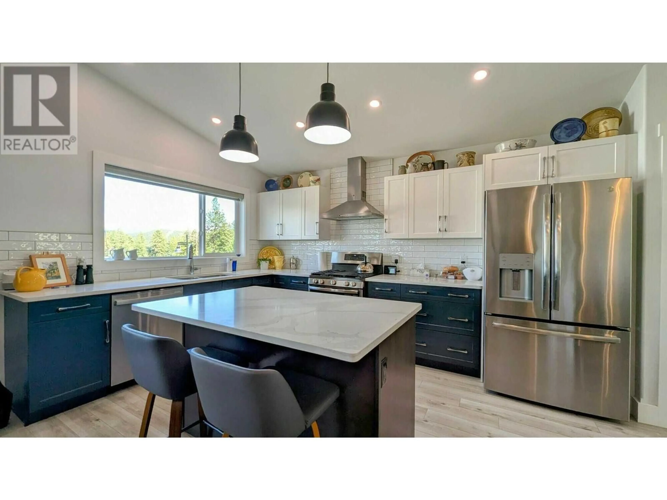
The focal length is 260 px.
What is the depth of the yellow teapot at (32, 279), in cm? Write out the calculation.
Edges: (13, 280), (46, 280)
Actual size ≈ 25.2 cm
Size in the image = 46 − 13 = 33 px
Distance = focal length × actual size / size in the image = 260 × 25.2 / 33 = 198.5 cm
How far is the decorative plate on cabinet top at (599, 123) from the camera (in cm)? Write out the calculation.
Edges: (581, 118), (622, 118)
Actual size ≈ 35.0 cm
Size in the image = 622 − 581 = 41 px
Distance = focal length × actual size / size in the image = 260 × 35.0 / 41 = 222.0 cm
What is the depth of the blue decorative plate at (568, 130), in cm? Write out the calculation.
Edges: (549, 133), (586, 127)
Actual size ≈ 32.5 cm
Size in the image = √((586 − 549)² + (133 − 127)²) = 37 px
Distance = focal length × actual size / size in the image = 260 × 32.5 / 37 = 228.4 cm
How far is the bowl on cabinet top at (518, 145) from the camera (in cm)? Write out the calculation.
Edges: (494, 147), (536, 141)
Actual size ≈ 39.6 cm
Size in the image = √((536 − 494)² + (147 − 141)²) = 42 px
Distance = focal length × actual size / size in the image = 260 × 39.6 / 42 = 245.1 cm
